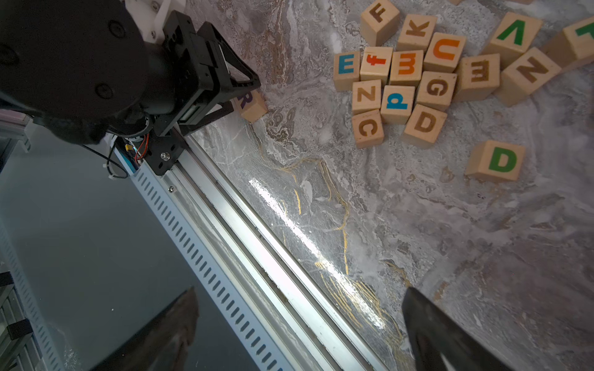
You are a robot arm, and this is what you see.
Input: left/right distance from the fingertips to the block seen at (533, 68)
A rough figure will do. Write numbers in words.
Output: Right: twenty-one centimetres.
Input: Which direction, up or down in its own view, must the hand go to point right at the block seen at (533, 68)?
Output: Up.
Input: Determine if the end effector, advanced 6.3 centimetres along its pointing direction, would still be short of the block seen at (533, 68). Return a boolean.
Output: True
